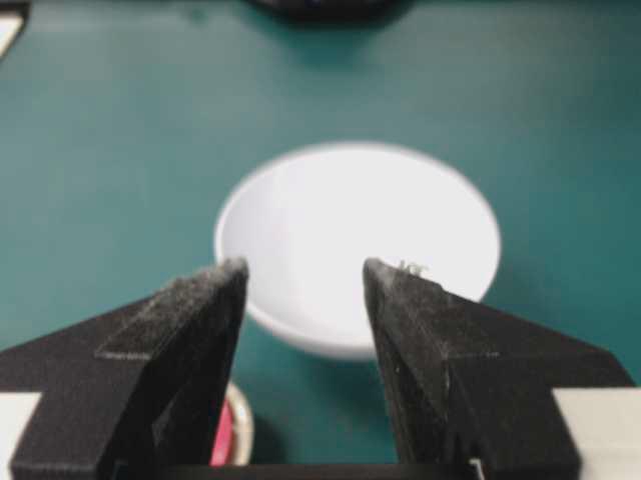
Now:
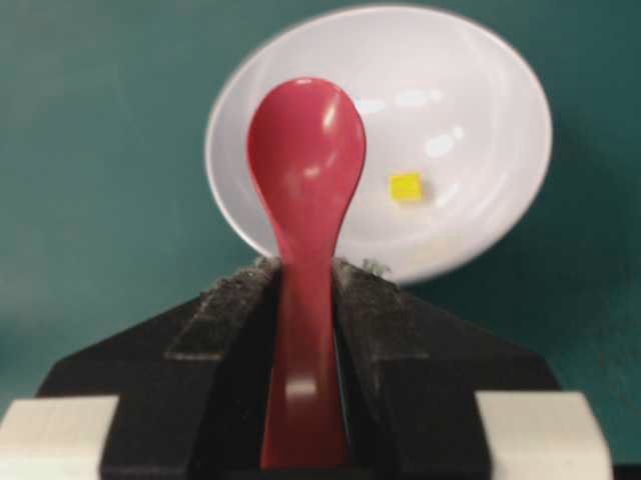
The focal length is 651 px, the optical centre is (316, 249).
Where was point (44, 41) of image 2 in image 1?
[94, 145]
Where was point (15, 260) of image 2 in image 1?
[27, 309]
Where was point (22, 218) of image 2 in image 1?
[42, 276]
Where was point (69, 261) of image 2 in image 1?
[76, 317]
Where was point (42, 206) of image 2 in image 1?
[62, 269]
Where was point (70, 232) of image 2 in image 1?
[82, 293]
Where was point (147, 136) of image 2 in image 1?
[166, 228]
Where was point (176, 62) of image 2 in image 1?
[202, 177]
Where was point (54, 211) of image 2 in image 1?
[72, 275]
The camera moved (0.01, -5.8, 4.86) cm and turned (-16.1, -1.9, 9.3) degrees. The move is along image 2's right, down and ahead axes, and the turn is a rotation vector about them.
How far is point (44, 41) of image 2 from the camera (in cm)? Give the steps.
In image 1: (94, 145)
Lens distortion: small
With the camera's turn undone = (94, 145) rotated by (16.1, 1.9, -9.3) degrees = (71, -14)
Disparity in y = -14 - 41 = -55 px
Pixels from centre = -14 - 249 = -263 px
Depth = (focal length * move down - pixels from centre * move ahead) / disparity = (651 * (-5.8) - (-263) * 4.86) / (-55) = (-3775.8 - (-1278.18)) / (-55) = -2497.62 / (-55) = 45.4 cm
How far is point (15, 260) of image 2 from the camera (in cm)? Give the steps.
In image 1: (27, 309)
Lens distortion: small
With the camera's turn undone = (27, 309) rotated by (16.1, 1.9, -9.3) degrees = (50, 170)
Disparity in y = 170 - 260 = -90 px
Pixels from centre = 170 - 249 = -79 px
Depth = (focal length * move down - pixels from centre * move ahead) / disparity = (651 * (-5.8) - (-79) * 4.86) / (-90) = (-3775.8 - (-383.94)) / (-90) = -3391.86 / (-90) = 37.7 cm
